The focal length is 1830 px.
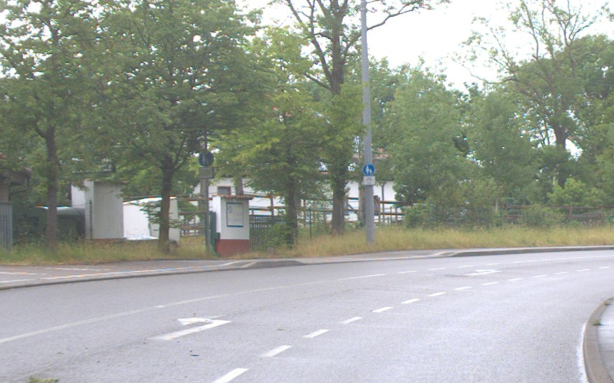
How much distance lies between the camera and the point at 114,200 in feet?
165

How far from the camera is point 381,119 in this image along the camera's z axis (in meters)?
63.3

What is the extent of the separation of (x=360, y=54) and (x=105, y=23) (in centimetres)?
2714

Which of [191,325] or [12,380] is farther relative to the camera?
[191,325]

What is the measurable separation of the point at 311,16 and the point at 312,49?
5071 millimetres

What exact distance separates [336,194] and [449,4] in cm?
1005

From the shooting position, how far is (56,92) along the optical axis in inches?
1572

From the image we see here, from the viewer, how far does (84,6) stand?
43.8 meters

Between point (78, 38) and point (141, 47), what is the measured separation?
183cm

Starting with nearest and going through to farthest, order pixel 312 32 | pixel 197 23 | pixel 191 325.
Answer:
pixel 191 325 < pixel 197 23 < pixel 312 32

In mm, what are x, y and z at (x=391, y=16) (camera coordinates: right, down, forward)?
(3168, -6521, 68821)

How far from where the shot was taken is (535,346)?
21.4 metres

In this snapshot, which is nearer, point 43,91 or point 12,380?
point 12,380

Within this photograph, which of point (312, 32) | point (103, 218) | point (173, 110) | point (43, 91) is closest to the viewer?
point (43, 91)

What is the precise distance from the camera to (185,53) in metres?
45.9

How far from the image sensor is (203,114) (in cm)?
4970

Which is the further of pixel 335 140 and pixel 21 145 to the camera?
pixel 335 140

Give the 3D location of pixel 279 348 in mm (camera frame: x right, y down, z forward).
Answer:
(-288, 1653, 19373)

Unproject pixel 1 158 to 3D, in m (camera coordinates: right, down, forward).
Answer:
(-7.95, -0.84, 47.96)

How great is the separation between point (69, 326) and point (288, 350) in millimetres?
3244

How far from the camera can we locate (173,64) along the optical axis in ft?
152

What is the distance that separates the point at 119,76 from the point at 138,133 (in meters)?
1.66

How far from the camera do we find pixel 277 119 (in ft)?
192
